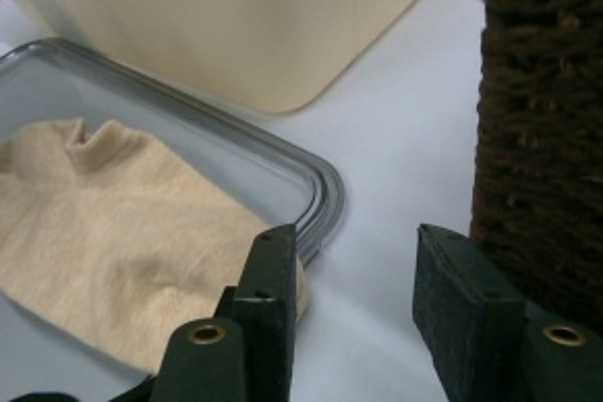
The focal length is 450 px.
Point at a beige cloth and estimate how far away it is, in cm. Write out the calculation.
Position in the image: (112, 237)
Opposite edges: (35, 314), (165, 147)
Size in the image = √((165 - 35)² + (314 - 147)²) = 212 px
Real size ≈ 8.2 cm
Distance = focal length × real size / size in the image = 450 × 8.2 / 212 = 17.4 cm
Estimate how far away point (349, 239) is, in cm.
17.6
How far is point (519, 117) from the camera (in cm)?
9.9
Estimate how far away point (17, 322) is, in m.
0.18
